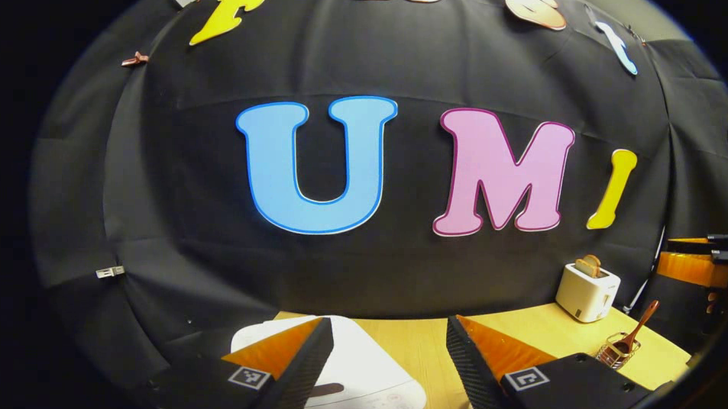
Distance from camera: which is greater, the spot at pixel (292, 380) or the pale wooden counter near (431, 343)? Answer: the pale wooden counter near (431, 343)
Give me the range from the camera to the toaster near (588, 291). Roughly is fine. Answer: about 0.43 meters
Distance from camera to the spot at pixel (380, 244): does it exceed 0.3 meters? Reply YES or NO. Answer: YES
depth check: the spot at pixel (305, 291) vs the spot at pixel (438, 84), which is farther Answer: the spot at pixel (305, 291)
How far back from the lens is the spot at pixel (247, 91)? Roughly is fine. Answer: about 0.43 meters
